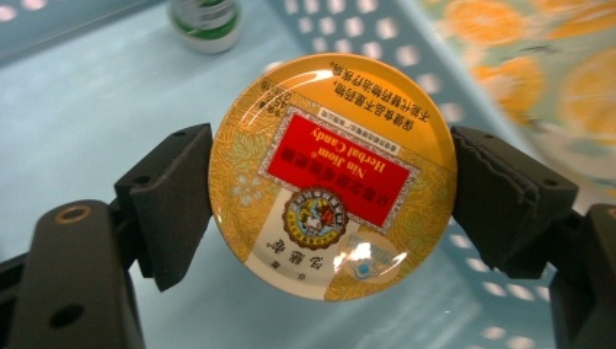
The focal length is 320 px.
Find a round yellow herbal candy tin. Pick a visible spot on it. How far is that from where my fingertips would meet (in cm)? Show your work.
Where the fingertips would meet: pixel (321, 160), depth ≈ 10.8 cm
Round yellow herbal candy tin: pixel (331, 178), depth ≈ 8.0 cm
Forward = object depth − fingertip depth = 8.0 − 10.8 = -2.8 cm
Right of the fingertips ≈ 0.1 cm
Down from the fingertips ≈ 0.6 cm
Distance = √(forward² + right² + down²) = √((-2.8)² + 0.1² + 0.6²) = 2.9 cm
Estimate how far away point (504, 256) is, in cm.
7.3
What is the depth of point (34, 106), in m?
0.168
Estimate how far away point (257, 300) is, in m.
0.164
